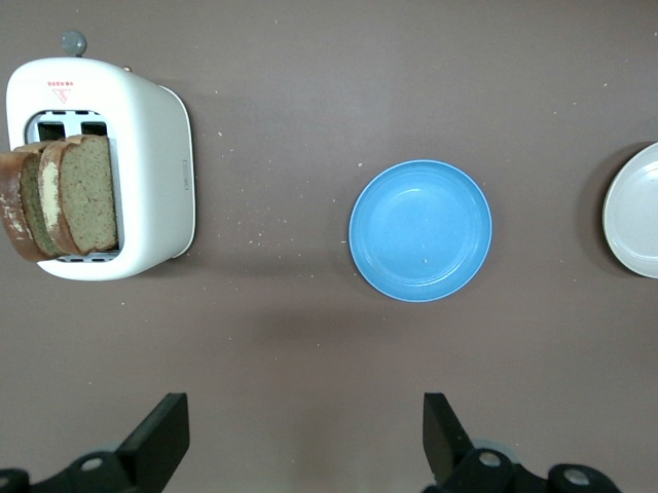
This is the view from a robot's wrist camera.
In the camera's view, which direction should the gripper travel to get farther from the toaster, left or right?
right
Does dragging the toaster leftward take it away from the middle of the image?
yes
